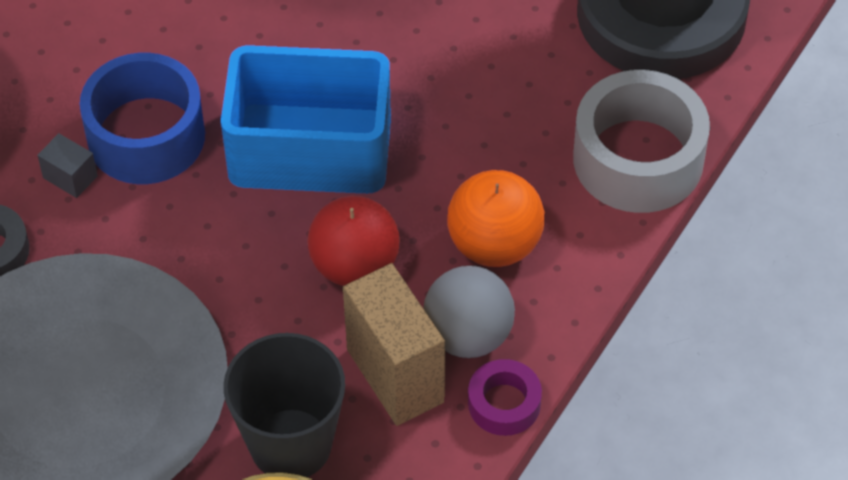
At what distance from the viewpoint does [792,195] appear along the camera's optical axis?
2.814m

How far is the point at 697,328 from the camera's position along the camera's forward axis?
2704 millimetres

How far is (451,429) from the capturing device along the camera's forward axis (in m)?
1.622

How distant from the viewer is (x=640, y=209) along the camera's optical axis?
1.724m

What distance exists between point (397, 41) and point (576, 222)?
0.741 feet

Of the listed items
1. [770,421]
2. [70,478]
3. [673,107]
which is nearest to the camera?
[70,478]

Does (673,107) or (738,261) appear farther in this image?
(738,261)

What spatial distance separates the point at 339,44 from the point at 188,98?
0.467 feet

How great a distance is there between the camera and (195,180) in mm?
1747

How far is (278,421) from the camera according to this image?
63.84 inches

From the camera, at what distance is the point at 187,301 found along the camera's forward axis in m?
1.661

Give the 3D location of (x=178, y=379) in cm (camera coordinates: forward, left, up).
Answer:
(163.7, 17.9, -10.2)

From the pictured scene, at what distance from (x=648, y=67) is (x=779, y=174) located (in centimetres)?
108.2

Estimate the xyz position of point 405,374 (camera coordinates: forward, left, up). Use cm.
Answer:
(157.0, 1.3, -9.4)

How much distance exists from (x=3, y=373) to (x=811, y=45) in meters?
1.578

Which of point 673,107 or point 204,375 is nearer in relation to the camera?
point 204,375

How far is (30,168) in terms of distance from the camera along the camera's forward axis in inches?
69.04
